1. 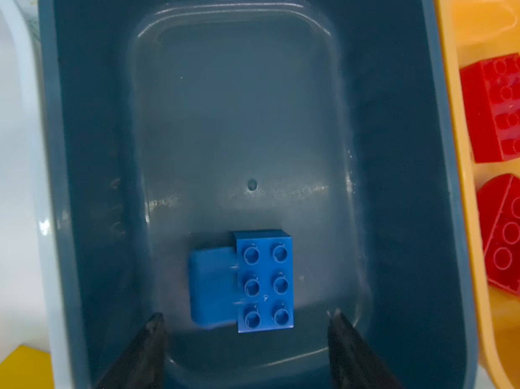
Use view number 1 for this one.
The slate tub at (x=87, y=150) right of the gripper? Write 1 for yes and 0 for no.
0

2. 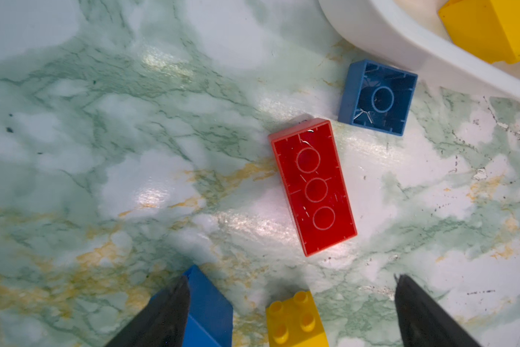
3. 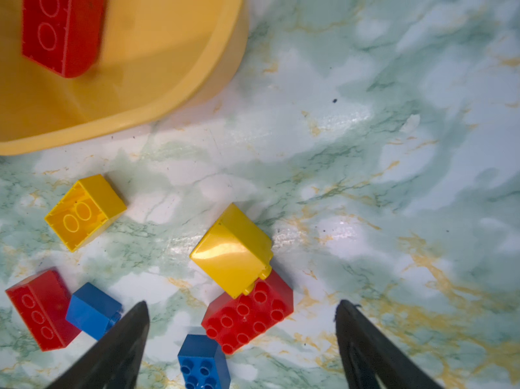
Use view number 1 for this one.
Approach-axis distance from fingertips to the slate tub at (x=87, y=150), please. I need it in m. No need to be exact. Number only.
0.05

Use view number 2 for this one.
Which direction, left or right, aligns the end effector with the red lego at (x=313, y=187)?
right

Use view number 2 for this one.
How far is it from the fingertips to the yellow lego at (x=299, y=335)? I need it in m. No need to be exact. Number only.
0.07

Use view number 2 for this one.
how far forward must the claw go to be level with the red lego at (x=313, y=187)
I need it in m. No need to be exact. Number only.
0.05

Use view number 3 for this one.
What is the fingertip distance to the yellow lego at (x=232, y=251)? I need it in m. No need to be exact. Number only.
0.04

